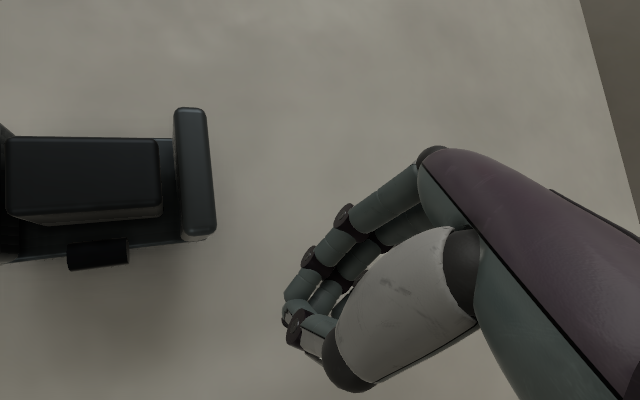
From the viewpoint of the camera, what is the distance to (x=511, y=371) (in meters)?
0.061

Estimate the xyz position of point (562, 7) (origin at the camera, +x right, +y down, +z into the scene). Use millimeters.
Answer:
(427, -339, 561)

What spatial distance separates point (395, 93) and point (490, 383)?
32.8 cm

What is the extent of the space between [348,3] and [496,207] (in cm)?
34.6

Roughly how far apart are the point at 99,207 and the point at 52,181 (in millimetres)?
21

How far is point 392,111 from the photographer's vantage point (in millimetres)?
348

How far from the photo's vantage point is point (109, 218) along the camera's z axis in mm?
174

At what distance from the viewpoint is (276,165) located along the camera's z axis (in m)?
0.279

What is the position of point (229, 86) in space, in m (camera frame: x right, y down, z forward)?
(-0.078, -0.097, 0.273)

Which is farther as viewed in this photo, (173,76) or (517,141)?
(517,141)

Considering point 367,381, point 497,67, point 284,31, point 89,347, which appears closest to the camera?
point 367,381

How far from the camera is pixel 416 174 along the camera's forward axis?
13.0 centimetres

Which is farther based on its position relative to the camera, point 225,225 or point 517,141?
point 517,141

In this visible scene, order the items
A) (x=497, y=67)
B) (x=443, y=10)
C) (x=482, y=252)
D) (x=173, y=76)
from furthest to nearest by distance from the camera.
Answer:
(x=497, y=67) → (x=443, y=10) → (x=173, y=76) → (x=482, y=252)

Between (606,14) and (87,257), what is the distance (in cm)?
225.6

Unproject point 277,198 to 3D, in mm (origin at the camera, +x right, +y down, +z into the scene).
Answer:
(-37, -1, 274)

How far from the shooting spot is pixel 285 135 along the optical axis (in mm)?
288

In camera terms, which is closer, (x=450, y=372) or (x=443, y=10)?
(x=450, y=372)

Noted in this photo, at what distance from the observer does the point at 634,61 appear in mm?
1472

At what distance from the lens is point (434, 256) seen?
8.0cm

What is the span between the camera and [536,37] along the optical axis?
0.505 meters

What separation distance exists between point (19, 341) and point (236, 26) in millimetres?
278

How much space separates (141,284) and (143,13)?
21.0cm
